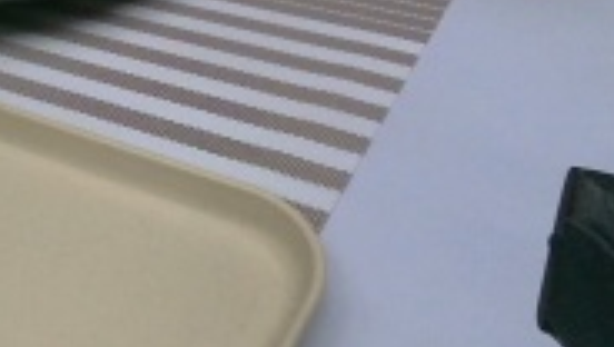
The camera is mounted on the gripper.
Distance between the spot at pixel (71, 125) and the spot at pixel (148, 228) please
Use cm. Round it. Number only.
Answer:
7
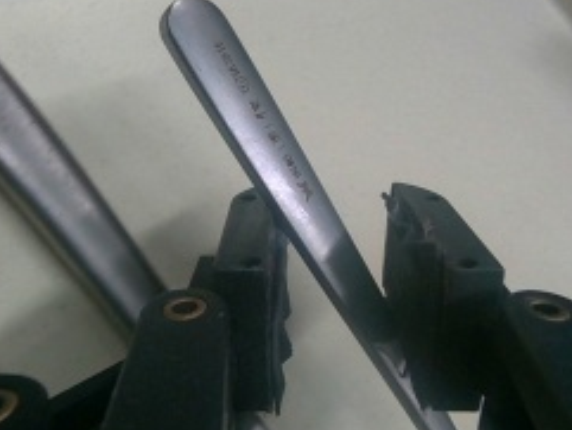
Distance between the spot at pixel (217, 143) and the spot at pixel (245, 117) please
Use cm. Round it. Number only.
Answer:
5
